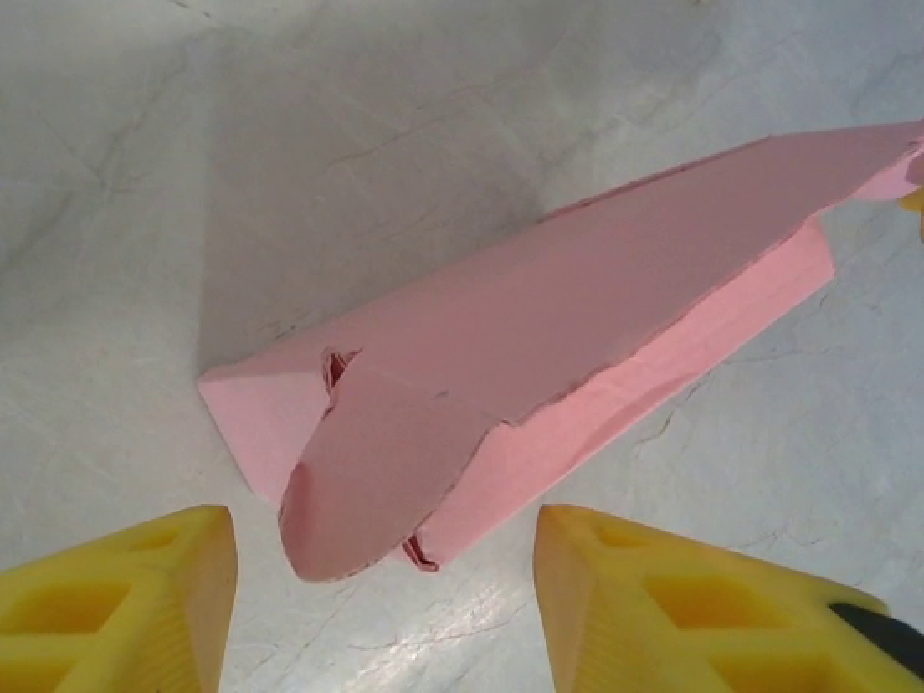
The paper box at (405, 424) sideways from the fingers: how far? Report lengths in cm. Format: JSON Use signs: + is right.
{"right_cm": 0.3}
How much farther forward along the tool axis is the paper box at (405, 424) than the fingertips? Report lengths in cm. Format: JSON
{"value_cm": 0.7}
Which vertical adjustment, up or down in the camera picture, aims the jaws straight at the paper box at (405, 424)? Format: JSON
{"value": "up"}
